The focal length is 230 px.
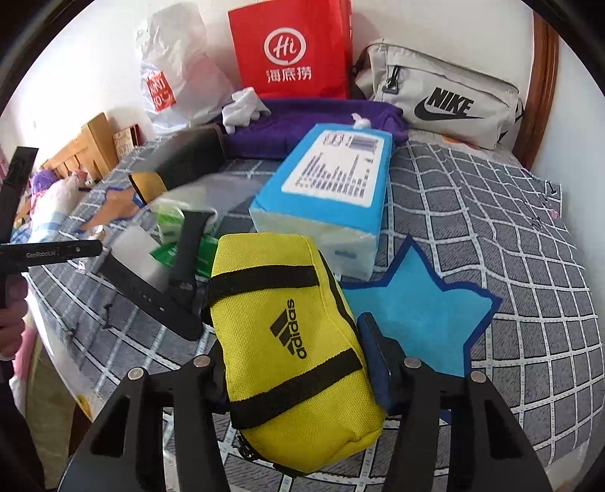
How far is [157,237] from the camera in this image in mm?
220

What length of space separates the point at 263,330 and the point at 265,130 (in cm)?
37.4

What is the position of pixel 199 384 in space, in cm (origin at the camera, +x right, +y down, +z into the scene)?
(-3.7, 4.3, 6.4)

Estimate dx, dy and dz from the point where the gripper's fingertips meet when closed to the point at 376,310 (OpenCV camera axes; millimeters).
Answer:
(47, 1, 27)

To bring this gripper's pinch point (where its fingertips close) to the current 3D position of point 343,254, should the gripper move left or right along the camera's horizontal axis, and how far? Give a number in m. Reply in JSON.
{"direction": "right", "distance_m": 0.023}

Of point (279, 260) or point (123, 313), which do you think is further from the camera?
point (123, 313)

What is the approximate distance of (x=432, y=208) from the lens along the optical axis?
219 millimetres

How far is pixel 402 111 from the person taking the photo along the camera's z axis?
1.059 ft

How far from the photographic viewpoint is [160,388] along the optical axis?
61 millimetres

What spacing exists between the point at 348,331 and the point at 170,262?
0.149 meters

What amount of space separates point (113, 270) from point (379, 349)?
21.3cm

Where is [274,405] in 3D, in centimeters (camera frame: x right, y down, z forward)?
(-1.2, 5.4, 7.2)

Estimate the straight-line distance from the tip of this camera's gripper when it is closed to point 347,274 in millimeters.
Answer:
60

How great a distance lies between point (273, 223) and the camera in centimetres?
15.6

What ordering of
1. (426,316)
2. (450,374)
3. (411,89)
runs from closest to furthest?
(450,374) → (426,316) → (411,89)

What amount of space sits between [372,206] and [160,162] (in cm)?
23.0

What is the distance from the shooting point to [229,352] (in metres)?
0.079

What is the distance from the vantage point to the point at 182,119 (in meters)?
0.403

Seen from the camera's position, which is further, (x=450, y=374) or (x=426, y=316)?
(x=426, y=316)

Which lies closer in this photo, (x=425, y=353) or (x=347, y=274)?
(x=425, y=353)

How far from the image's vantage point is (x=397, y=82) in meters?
0.317

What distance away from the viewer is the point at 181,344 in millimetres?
150

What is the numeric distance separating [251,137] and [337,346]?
28.4cm

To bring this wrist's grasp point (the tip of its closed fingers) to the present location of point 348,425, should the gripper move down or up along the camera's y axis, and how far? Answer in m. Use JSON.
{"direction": "down", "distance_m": 0.029}

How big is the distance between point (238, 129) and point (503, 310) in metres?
0.460

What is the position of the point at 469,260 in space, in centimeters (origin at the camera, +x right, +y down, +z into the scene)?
(13.8, 0.3, 16.4)

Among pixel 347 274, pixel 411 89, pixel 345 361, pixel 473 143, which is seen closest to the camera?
pixel 345 361
